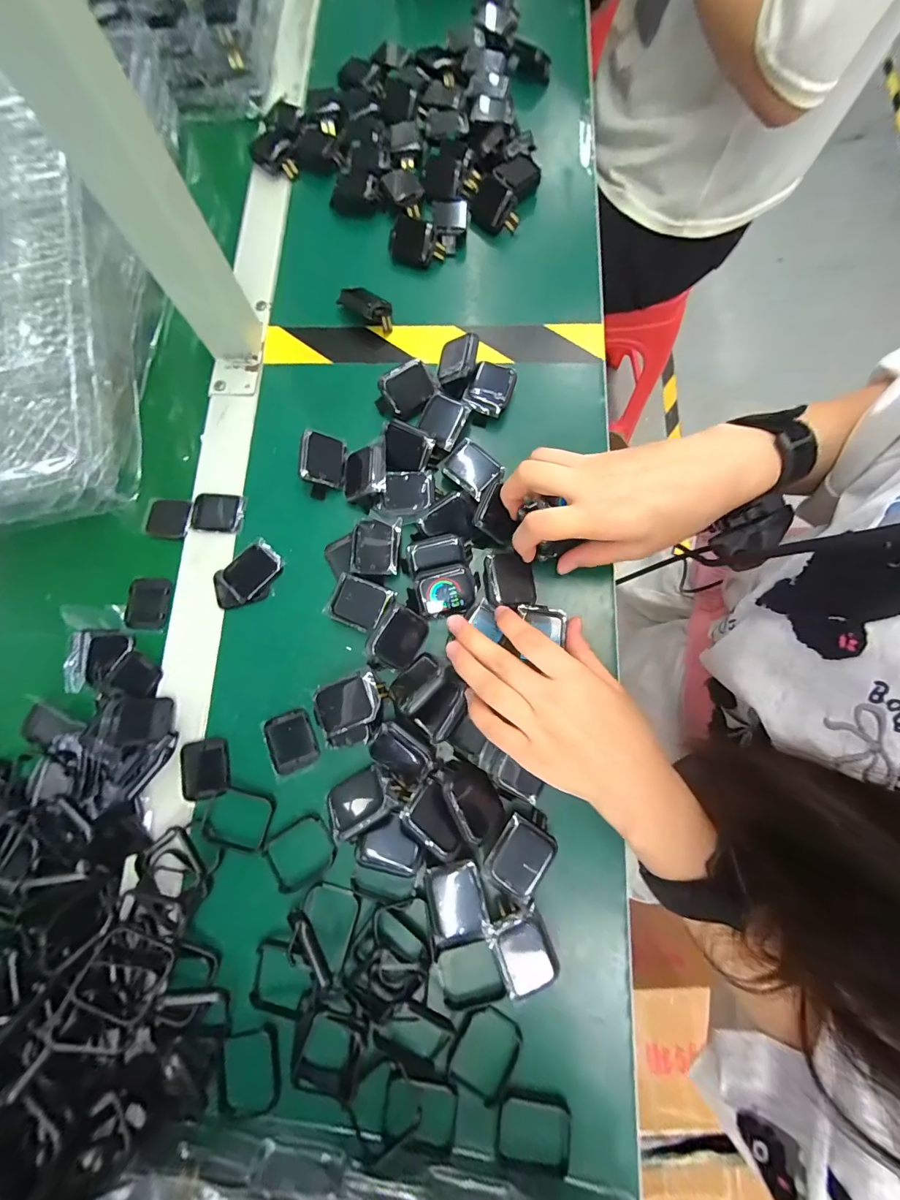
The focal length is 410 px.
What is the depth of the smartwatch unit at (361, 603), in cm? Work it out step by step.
Edges: (334, 592), (383, 614)
Real size: about 4.0 cm
Size in pixels = sqrt((383 - 334)^2 + (614 - 592)^2) = 54 px
Distance = focal length * real size / size in pixels = 410 * 4.0 / 54 = 30.4 cm
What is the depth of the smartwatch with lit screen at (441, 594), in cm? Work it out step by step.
Edges: (415, 598), (474, 579)
Real size: about 4.5 cm
Size in pixels = sqrt((474 - 415)^2 + (598 - 579)^2) = 62 px
Distance = focal length * real size / size in pixels = 410 * 4.5 / 62 = 29.8 cm
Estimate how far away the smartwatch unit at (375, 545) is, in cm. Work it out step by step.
Edges: (374, 519), (374, 578)
Real size: about 4.4 cm
Size in pixels = 578 - 519 = 59 px
Distance = focal length * real size / size in pixels = 410 * 4.4 / 59 = 30.6 cm
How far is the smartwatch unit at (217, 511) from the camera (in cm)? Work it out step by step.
Edges: (191, 514), (243, 514)
Real size: about 4.2 cm
Size in pixels = 243 - 191 = 52 px
Distance = focal length * real size / size in pixels = 410 * 4.2 / 52 = 33.1 cm
